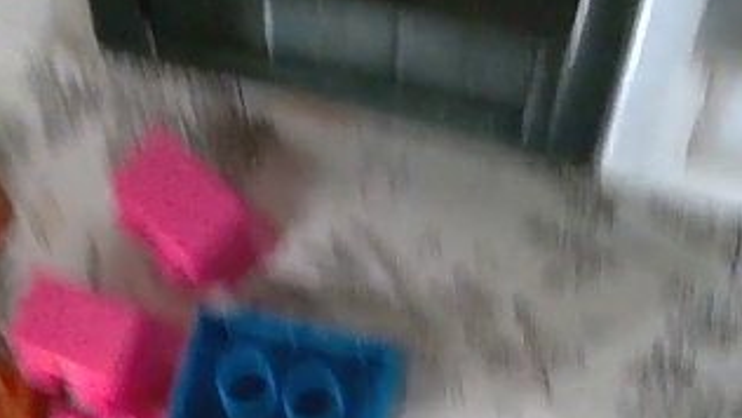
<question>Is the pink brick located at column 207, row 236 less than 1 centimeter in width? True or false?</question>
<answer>false</answer>
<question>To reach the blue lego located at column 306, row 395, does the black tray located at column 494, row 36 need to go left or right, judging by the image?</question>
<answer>left</answer>
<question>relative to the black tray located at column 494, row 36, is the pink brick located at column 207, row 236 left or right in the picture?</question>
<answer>left</answer>
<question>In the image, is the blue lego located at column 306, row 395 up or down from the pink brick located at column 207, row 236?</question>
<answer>down</answer>
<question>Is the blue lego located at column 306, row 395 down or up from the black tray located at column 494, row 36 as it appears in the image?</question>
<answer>down</answer>
